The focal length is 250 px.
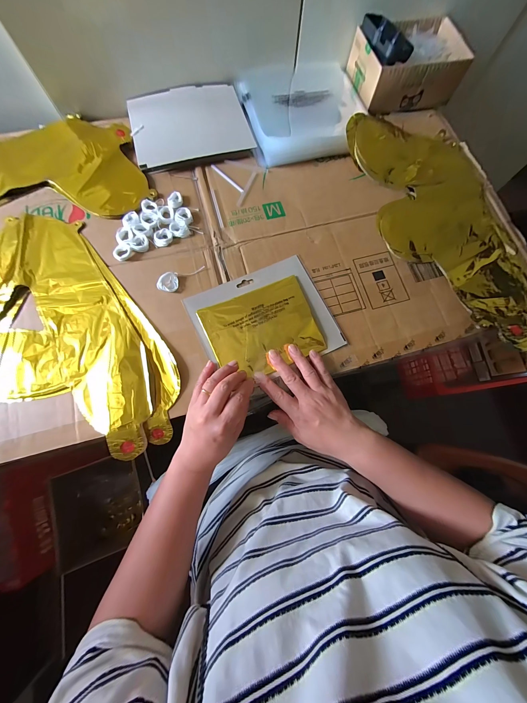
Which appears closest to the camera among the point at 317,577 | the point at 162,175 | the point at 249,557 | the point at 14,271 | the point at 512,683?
the point at 512,683

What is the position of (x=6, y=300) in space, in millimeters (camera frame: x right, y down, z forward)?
(-372, -74, 360)

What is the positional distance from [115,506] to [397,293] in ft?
3.459

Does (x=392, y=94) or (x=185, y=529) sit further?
(x=392, y=94)

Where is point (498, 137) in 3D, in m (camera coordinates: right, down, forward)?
(0.904, -0.824, 0.957)

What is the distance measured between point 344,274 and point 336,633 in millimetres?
404

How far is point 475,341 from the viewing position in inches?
31.51

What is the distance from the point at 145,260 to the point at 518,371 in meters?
1.018

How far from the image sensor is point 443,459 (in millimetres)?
707

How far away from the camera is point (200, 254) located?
403 millimetres

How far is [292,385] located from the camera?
1.111 feet

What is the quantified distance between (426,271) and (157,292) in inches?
17.11

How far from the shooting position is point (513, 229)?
17.45 inches

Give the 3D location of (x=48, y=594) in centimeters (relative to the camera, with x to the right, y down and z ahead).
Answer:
(-76.2, 86.0, 88.0)

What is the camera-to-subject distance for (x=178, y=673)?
0.178 meters

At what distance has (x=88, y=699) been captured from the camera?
0.649ft

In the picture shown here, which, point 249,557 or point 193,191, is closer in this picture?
point 249,557

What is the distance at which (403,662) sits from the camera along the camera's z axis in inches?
6.38

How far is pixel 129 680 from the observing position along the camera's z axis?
20.7 centimetres

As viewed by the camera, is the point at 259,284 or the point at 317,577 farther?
the point at 259,284

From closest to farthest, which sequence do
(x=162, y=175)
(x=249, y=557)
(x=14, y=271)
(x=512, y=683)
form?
(x=512, y=683) → (x=249, y=557) → (x=14, y=271) → (x=162, y=175)

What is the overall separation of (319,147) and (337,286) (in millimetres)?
271

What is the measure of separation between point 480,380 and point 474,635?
857 millimetres
